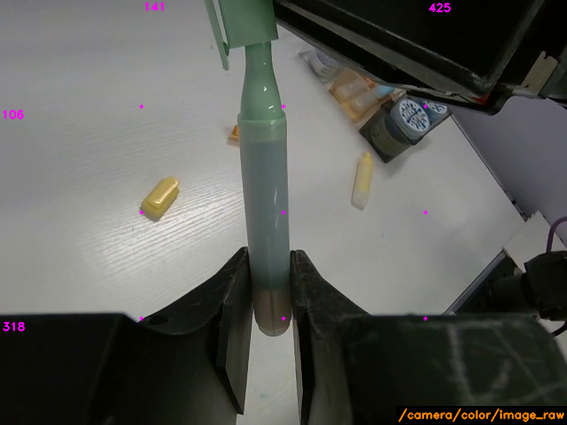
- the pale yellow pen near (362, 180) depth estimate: 51.9 cm.
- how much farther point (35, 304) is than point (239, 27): 20.2 cm.
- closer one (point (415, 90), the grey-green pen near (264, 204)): The grey-green pen near (264, 204).
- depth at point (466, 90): 8.4 cm.
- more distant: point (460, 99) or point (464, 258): Point (464, 258).
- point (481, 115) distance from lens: 72.5 cm.
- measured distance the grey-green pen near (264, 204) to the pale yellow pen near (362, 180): 43.6 cm.
